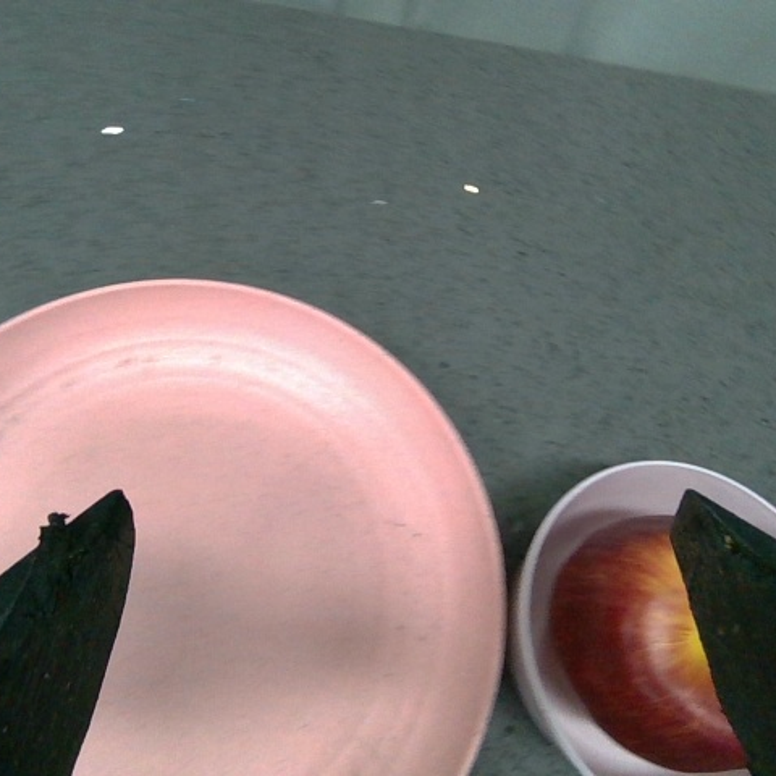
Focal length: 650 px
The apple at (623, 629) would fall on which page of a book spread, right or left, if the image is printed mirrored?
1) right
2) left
2
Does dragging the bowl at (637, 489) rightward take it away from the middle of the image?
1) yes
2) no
1
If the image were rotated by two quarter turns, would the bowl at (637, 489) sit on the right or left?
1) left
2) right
1
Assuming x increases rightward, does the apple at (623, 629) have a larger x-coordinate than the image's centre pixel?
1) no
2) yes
2
